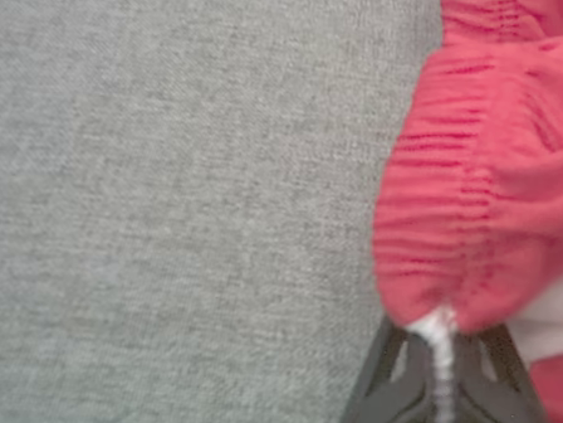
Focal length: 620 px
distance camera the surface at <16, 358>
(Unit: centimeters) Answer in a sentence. Measured from the camera, the surface at <16, 358> is 10.7 centimeters away.
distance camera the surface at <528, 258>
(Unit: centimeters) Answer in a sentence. Measured from the camera, the surface at <528, 258> is 8.4 centimeters away.
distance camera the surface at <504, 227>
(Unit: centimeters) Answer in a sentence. Measured from the camera, the surface at <504, 227> is 8.3 centimeters away.
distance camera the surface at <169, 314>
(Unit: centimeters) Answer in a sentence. Measured from the camera, the surface at <169, 314> is 11.1 centimeters away.
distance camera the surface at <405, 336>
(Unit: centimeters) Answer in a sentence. Measured from the camera, the surface at <405, 336> is 8.7 centimeters away.
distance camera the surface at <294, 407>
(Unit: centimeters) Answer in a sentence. Measured from the camera, the surface at <294, 407> is 10.0 centimeters away.
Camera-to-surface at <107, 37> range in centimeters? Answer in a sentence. The distance from the camera to the surface at <107, 37> is 15.5 centimeters.
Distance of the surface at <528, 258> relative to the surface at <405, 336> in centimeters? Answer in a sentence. The surface at <405, 336> and the surface at <528, 258> sit about 2.1 centimeters from each other.
